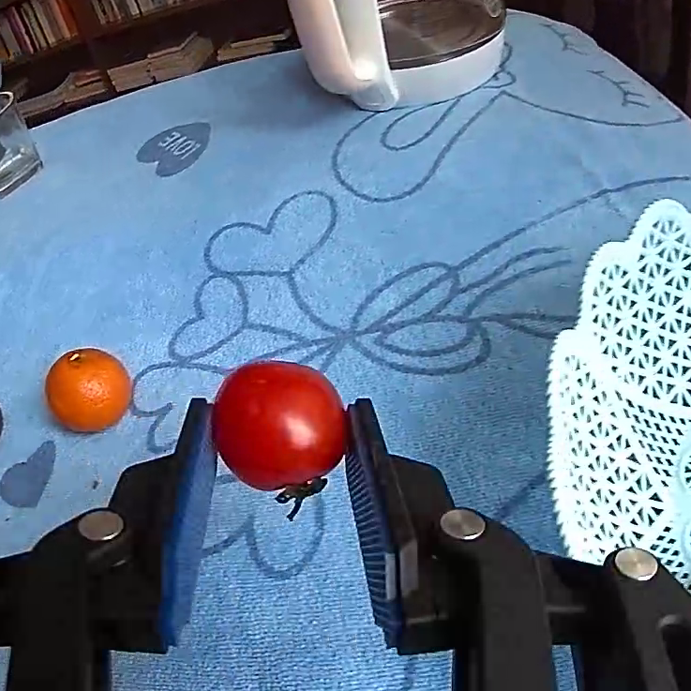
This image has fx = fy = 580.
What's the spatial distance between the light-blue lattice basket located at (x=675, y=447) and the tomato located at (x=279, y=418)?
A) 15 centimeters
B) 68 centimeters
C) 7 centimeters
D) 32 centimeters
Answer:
A)
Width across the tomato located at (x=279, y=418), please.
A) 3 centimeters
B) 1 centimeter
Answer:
A)
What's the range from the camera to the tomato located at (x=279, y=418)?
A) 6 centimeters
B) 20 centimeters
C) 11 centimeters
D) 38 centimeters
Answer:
C)
